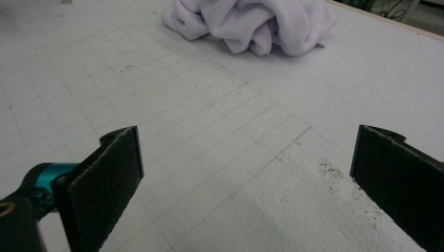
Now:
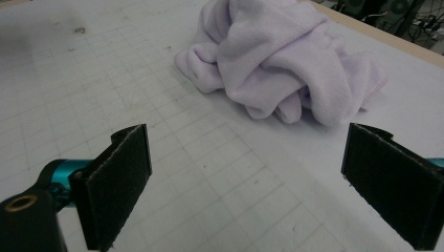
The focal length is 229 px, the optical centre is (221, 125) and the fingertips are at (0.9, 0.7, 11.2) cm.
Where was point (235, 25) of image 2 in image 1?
out of view
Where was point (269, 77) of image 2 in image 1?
[244, 14]
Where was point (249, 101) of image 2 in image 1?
[229, 34]
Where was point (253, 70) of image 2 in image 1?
[231, 9]
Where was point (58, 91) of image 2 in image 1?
[54, 45]
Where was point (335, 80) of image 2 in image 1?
[296, 9]
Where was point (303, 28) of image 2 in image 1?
out of view
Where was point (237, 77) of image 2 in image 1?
[219, 15]
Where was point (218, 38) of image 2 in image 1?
out of view
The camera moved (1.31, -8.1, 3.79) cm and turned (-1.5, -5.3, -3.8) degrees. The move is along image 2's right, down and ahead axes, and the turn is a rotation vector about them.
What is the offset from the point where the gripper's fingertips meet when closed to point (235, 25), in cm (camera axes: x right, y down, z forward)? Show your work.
Match in image 1: out of view, so can't triangulate
Depth by eye ≈ 20.7 cm
Right of the camera = (x - centre x) * depth / focal length = (235 - 221) * 20.7 / 229 = 1.3 cm
Down from the camera = (y - centre y) * depth / focal length = (25 - 125) * 20.7 / 229 = -9.0 cm
Offset = (right, down, depth) - fingertips = (1.3, -9.0, 20.7) - (0.9, 0.7, 11.2) = (0.4, -9.7, 9.5) cm
Is that point where the fingertips would close? no
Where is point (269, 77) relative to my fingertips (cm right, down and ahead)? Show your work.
Match in image 1: (244, 14)
Lens distortion: small
With the camera's turn undone = (244, 14) rotated by (1.5, 5.3, 3.8) degrees = (274, 7)
Disparity in y = 7 - 77 = -70 px
Pixels from centre = 7 - 125 = -118 px
Depth = (focal length * move down - pixels from centre * move ahead) / disparity = (229 * (-8.1) - (-118) * 3.79) / (-70) = (-1854.9 - (-447.22)) / (-70) = -1407.68 / (-70) = 20.1 cm
Right of the camera = (x - centre x) * depth / focal length = (269 - 221) * 20.1 / 229 = 4.2 cm
Down from the camera = (y - centre y) * depth / focal length = (77 - 125) * 20.1 / 229 = -4.2 cm
Offset = (right, down, depth) - fingertips = (4.2, -4.2, 20.1) - (0.9, 0.7, 11.2) = (3.3, -4.9, 8.9) cm
Is that point where the fingertips would close? no
